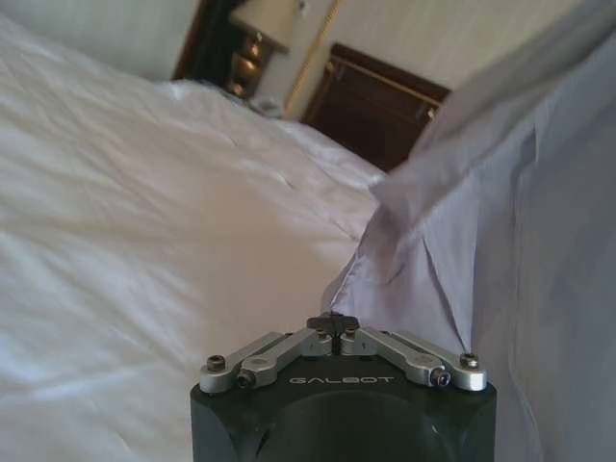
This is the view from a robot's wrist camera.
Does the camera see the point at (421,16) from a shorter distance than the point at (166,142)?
no

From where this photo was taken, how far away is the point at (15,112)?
roughly 61 cm

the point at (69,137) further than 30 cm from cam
yes

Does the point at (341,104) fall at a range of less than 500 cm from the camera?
yes

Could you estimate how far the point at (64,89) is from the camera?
roughly 88 cm

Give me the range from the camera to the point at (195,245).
roughly 55 cm

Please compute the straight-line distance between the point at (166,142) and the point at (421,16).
roughly 181 cm

